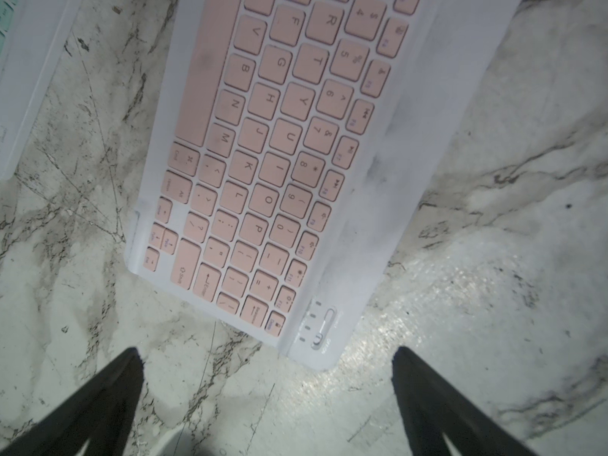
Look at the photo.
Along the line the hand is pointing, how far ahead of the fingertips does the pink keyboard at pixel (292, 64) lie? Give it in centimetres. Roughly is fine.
9cm along the approach axis.
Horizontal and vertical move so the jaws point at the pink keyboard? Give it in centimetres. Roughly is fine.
1cm to the right and 10cm up, roughly.
